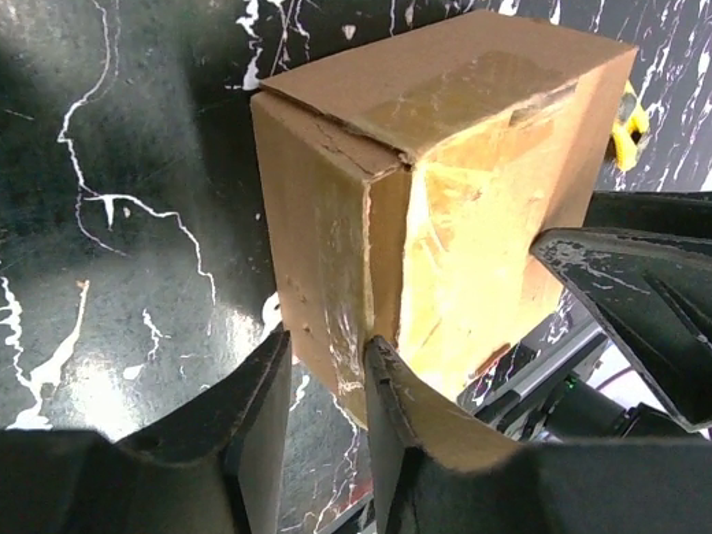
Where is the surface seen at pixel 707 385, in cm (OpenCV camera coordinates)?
(11.6, 3.9, 18.0)

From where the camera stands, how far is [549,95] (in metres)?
0.141

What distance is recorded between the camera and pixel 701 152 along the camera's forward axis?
20.88 inches

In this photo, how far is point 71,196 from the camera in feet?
0.418

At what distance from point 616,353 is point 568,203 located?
49.2cm

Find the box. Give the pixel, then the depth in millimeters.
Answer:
(440, 174), 123 millimeters

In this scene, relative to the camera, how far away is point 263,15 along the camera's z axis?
141 millimetres

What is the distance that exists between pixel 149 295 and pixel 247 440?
0.314 ft

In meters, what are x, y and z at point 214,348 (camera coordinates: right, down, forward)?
(-0.050, 0.029, 0.187)

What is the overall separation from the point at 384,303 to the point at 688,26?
337 mm

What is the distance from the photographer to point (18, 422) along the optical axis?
0.477 ft

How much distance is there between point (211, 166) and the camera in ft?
0.498

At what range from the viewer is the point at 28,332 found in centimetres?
13.5

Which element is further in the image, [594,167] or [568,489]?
[594,167]

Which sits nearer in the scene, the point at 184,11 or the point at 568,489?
the point at 568,489

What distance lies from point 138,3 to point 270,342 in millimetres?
84

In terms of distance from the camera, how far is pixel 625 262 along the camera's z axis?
17.5 centimetres

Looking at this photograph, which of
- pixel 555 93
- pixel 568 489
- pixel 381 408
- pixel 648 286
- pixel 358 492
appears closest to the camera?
pixel 568 489
